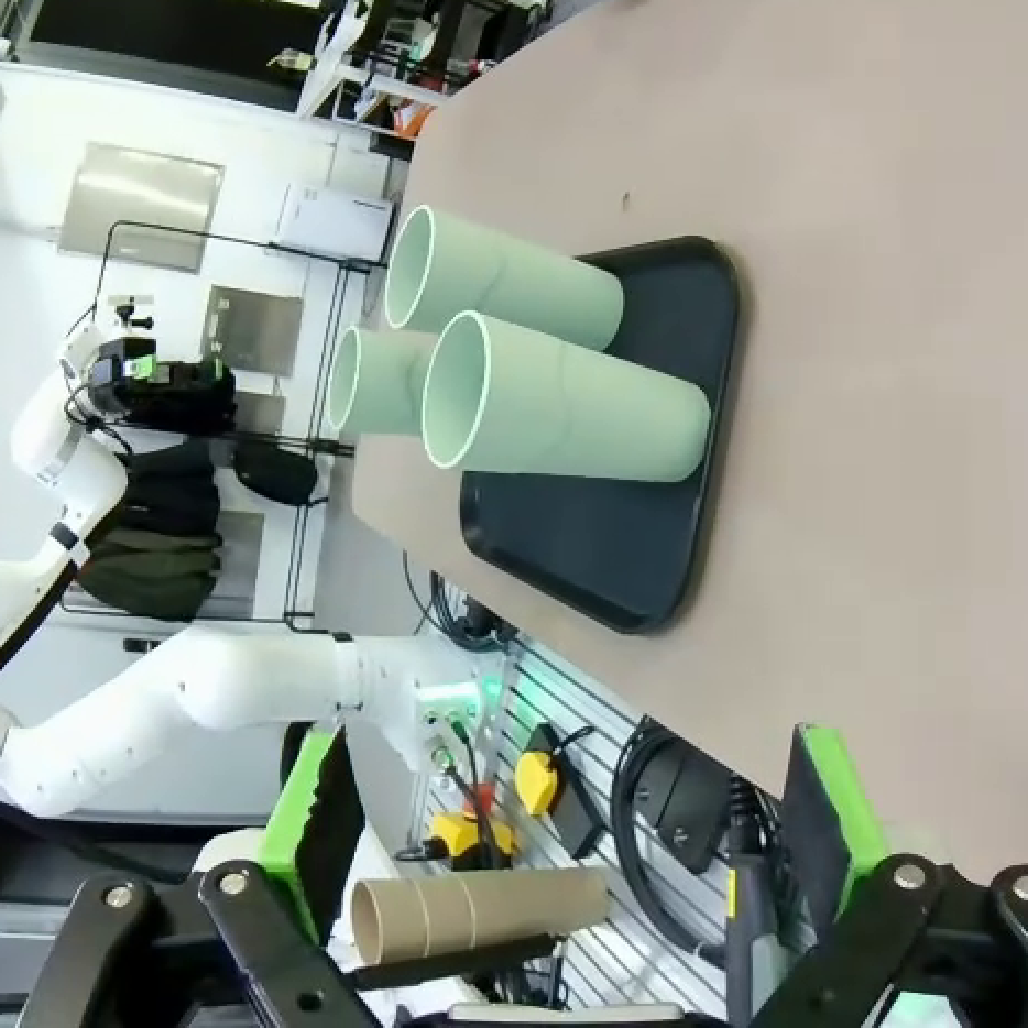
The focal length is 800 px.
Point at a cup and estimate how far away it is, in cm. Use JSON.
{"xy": [452, 267], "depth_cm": 49.5}
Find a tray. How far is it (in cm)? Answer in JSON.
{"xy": [608, 549], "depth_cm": 56.2}
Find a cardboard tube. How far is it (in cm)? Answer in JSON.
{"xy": [447, 912], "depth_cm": 66.0}
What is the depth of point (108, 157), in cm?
347.6
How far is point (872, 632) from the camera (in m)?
0.366
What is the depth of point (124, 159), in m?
3.516
